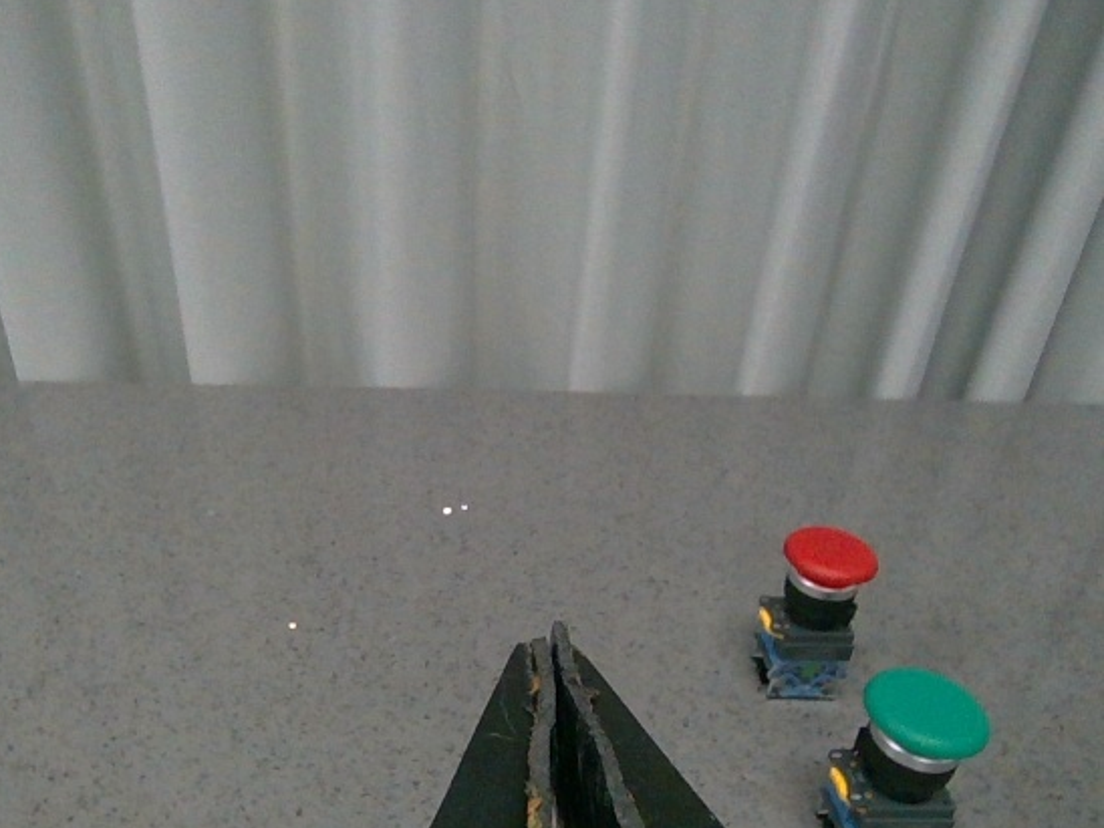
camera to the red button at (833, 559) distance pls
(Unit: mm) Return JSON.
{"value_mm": 337}
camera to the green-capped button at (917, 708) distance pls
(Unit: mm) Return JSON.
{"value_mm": 266}
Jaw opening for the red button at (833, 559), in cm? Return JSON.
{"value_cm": 3.7}
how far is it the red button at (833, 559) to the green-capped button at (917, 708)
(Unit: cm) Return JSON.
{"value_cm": 8.3}
